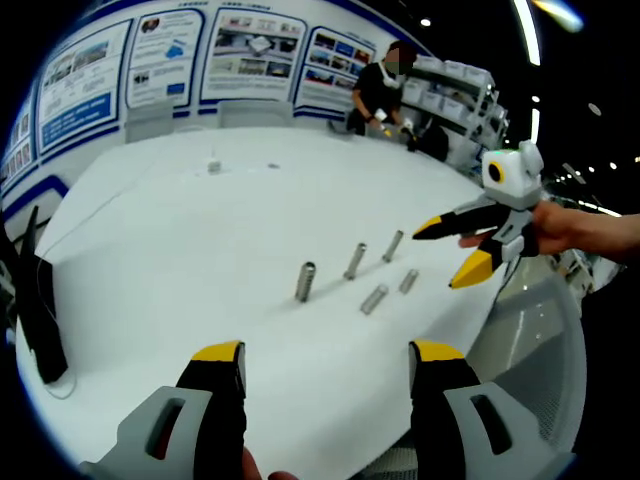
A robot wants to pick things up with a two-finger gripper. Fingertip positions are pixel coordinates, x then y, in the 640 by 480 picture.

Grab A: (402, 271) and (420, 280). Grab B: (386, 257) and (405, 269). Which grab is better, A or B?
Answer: A

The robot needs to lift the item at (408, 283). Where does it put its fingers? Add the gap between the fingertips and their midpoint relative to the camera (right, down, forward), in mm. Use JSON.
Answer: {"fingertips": [[401, 271], [420, 282]], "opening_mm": 38, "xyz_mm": [141, 52, 318]}

